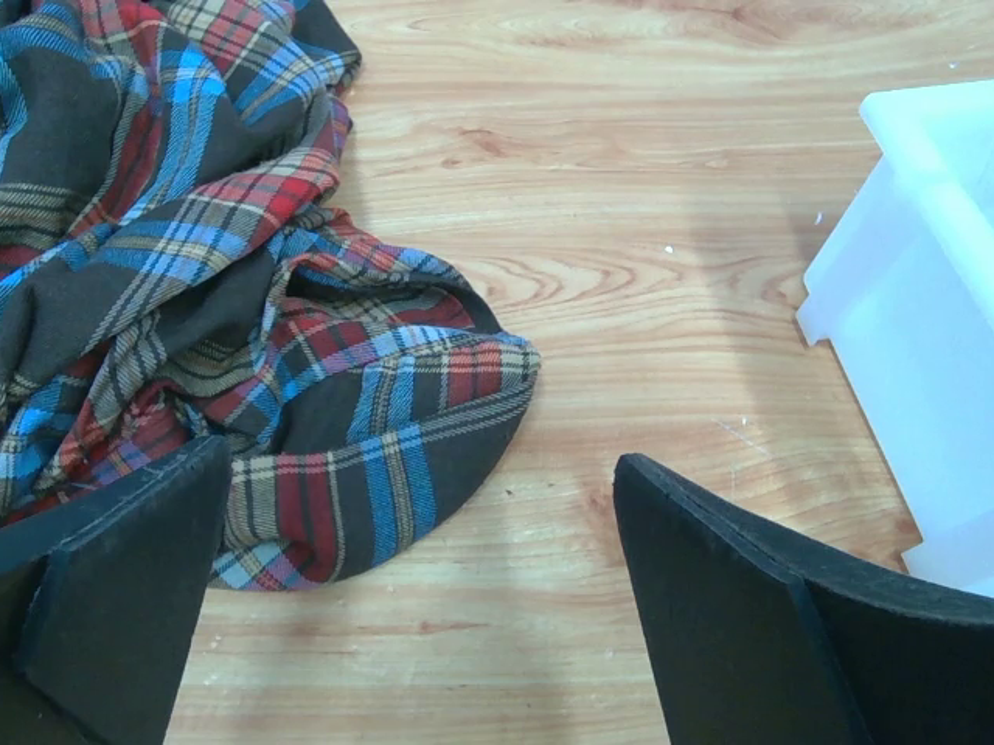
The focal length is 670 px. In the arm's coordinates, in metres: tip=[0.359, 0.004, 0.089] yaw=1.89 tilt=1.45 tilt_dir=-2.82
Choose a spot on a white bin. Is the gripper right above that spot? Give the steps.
White bin: at (937, 303)
Where the gripper would land: (443, 566)
Error right in the image ≈ 0.141 m
Error up in the image ≈ 0.054 m
Image right, in the arm's axes = (cos(yaw), sin(yaw)) = (cos(1.89), sin(1.89)) = (-0.314, 0.949)
Image up, in the arm's axes = (-sin(yaw), cos(yaw)) = (-0.949, -0.314)
Move = error right * image right + error up * image up = 0.141 * (-0.314, 0.949) + 0.054 * (-0.949, -0.314) = (-0.096, 0.117) m
Goal = tip + move = (0.359, 0.004) + (-0.096, 0.117) = (0.263, 0.121) m
Length of the move = sqrt((-0.096)^2 + 0.117^2) = 0.151 m
Lined up (within 0.02 m)? 0.151 >= 0.02, so no
